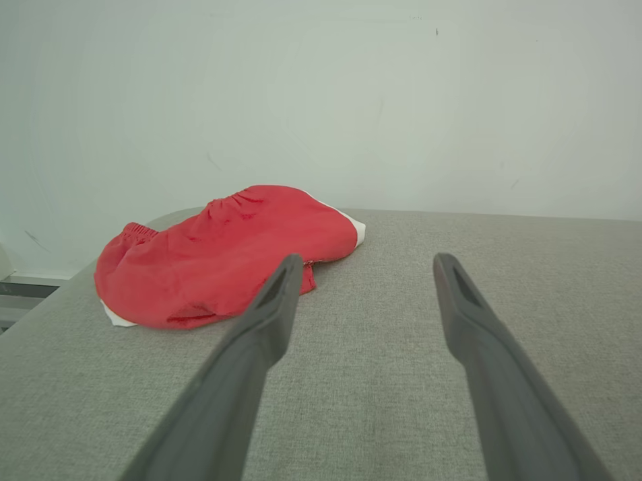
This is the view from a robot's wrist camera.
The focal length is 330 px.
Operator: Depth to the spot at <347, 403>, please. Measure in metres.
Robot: 0.205
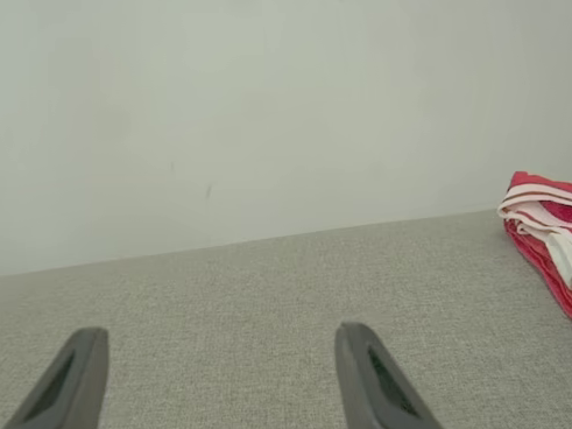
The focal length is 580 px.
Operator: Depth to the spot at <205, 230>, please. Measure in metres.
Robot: 0.661
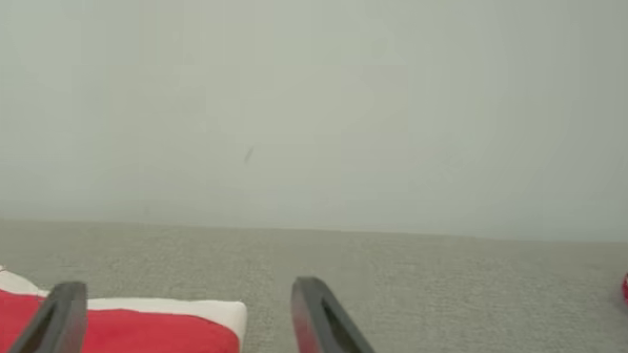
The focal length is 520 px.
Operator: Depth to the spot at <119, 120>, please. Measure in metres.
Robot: 0.523
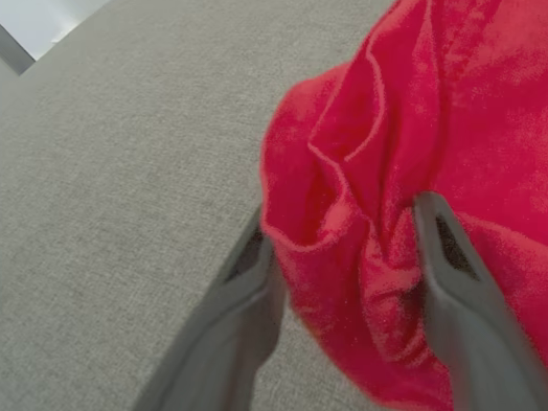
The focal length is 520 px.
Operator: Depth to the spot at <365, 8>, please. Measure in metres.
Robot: 0.276
